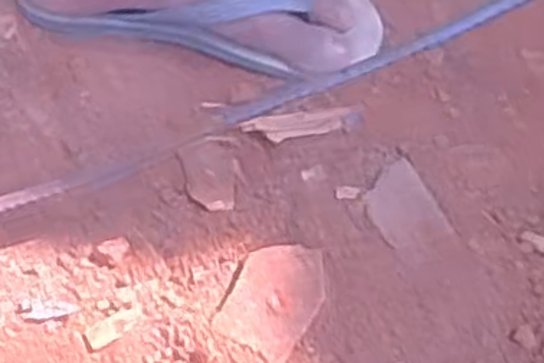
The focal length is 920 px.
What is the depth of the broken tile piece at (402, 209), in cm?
59.0
